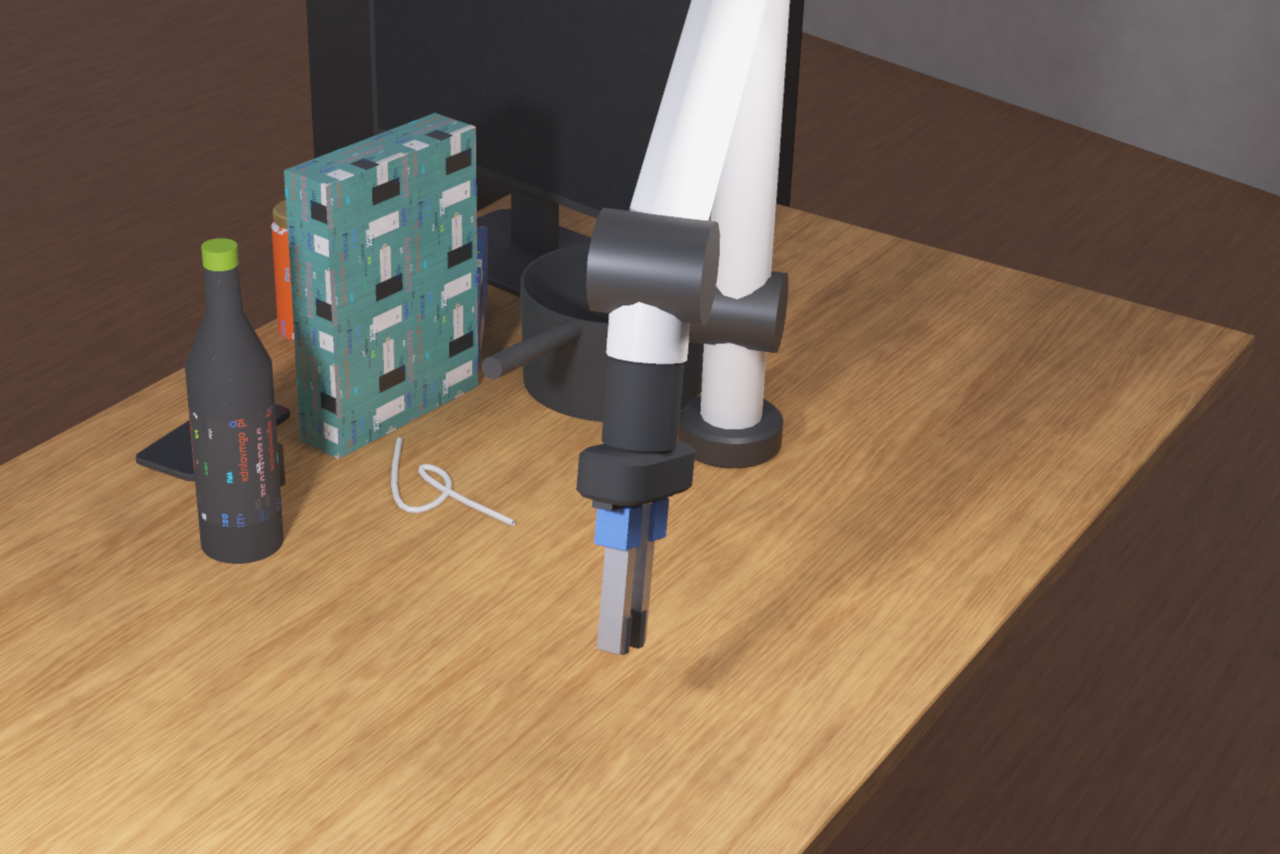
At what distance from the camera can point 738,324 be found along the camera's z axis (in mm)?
1977

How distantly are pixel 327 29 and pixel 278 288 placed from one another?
132.2cm

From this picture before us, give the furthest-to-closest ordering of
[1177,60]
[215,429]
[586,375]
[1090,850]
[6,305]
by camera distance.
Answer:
[1177,60]
[6,305]
[1090,850]
[586,375]
[215,429]

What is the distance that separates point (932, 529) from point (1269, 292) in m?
2.64

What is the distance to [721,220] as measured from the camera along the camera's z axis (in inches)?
76.54

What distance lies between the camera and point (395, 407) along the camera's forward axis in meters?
2.08

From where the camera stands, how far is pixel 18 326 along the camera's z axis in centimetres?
403.5

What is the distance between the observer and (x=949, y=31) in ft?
17.61

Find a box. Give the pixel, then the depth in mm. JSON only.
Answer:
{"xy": [383, 281], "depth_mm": 2003}

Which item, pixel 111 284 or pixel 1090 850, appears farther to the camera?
pixel 111 284

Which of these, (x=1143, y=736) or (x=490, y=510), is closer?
(x=490, y=510)

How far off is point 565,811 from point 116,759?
361 millimetres

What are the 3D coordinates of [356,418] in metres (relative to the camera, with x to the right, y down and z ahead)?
(-0.282, -0.008, 2.039)

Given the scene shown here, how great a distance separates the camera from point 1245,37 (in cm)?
474.0

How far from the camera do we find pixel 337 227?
6.318ft

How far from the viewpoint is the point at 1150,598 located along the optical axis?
331.8 centimetres

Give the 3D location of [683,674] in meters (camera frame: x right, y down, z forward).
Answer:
(0.037, 0.211, 1.745)

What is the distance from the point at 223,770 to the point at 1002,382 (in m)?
1.00
